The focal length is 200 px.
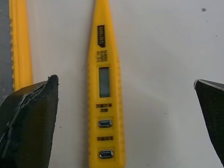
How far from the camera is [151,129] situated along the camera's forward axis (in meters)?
0.113

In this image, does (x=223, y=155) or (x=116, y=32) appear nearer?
(x=223, y=155)

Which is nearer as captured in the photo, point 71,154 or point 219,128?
point 219,128

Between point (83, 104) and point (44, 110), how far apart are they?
1.61 inches

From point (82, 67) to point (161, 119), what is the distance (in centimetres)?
5.6

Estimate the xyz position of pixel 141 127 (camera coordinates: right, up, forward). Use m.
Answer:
(0.017, -0.025, 0.114)

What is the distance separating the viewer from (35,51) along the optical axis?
12.5 cm

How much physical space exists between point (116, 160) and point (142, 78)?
0.161ft

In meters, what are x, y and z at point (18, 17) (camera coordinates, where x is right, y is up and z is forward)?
(-0.059, 0.042, 0.127)

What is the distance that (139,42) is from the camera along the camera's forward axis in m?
0.126

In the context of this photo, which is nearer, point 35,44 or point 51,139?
point 51,139

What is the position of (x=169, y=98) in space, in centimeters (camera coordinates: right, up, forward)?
(3.3, -0.9, 11.6)

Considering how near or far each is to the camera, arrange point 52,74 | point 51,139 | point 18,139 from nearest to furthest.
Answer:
point 18,139
point 51,139
point 52,74

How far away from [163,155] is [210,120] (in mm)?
35

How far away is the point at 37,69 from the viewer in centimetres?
12.3

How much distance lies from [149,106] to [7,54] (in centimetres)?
9.0

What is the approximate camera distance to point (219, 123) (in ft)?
0.263

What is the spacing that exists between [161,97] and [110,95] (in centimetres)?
3.0

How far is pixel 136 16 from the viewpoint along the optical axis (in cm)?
13.1

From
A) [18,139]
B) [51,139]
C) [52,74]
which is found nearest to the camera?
[18,139]

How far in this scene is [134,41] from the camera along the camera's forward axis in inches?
4.97

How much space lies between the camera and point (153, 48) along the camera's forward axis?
0.410 ft

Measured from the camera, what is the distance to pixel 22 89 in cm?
7.8
